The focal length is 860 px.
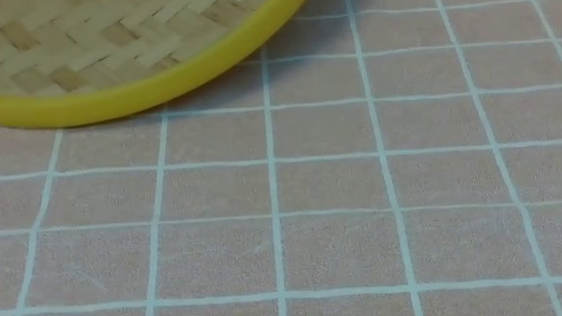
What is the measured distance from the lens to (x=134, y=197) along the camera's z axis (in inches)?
13.98

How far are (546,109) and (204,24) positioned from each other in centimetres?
16.4

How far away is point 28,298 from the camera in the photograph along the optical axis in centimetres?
31.3

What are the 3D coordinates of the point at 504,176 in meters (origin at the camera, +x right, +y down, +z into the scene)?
(0.091, 0.008, 0.358)

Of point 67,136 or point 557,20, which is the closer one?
point 67,136

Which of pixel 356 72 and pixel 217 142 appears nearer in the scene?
pixel 217 142

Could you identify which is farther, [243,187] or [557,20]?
[557,20]

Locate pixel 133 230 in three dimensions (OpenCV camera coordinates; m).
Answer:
(-0.059, 0.029, 0.340)

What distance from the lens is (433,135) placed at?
381 millimetres

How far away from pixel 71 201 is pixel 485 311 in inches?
6.71

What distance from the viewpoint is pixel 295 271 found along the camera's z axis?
1.049 feet

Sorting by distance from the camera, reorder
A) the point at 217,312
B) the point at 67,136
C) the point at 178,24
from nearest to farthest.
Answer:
the point at 217,312
the point at 67,136
the point at 178,24

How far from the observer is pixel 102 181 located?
14.31 inches

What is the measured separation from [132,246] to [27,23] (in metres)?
0.162

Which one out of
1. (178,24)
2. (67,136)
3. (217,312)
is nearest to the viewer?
(217,312)

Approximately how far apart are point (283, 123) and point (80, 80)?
0.327 ft

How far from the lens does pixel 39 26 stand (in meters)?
0.436

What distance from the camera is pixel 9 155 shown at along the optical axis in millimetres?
380

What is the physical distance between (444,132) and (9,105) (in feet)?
0.643

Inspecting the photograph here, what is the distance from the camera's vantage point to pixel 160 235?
1.103 ft

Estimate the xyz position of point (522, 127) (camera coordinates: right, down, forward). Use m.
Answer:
(0.106, -0.013, 0.384)

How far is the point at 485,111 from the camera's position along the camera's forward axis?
39.3 centimetres

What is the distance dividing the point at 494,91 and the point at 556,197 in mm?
75
